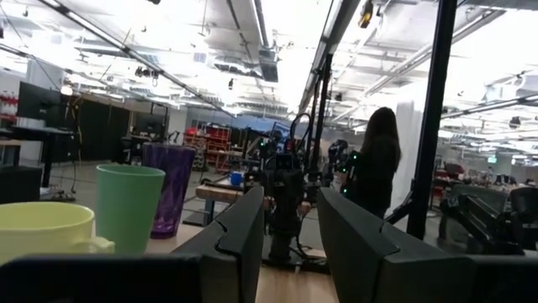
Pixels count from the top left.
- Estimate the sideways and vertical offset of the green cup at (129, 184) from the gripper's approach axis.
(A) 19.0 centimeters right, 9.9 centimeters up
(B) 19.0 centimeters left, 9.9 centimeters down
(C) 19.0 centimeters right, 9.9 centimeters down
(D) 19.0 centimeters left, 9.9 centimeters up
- (B) 19.0 centimeters left, 9.9 centimeters down
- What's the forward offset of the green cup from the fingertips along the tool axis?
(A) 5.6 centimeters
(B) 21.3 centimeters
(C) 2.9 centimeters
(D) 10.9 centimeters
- (B) 21.3 centimeters
